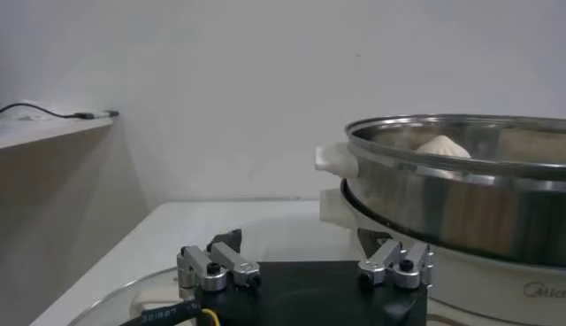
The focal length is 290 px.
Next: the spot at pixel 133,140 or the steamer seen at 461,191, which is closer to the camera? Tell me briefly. The steamer seen at 461,191 is nearer the lens.
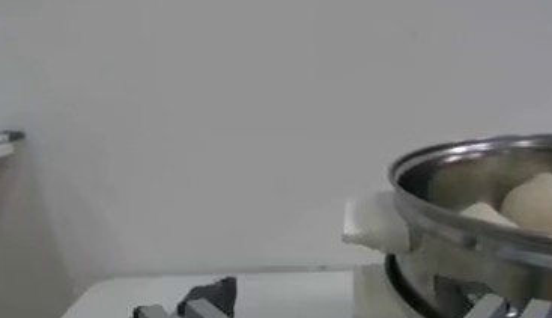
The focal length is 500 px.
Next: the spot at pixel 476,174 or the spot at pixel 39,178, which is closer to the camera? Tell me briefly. The spot at pixel 476,174 is nearer the lens.
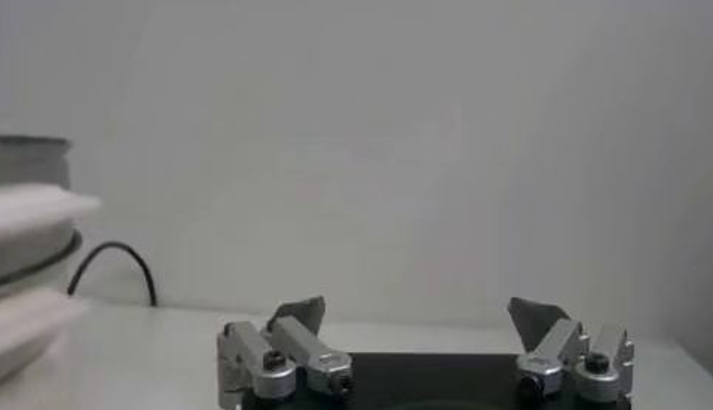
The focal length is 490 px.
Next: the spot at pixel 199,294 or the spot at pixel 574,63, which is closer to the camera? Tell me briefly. The spot at pixel 574,63 is nearer the lens.
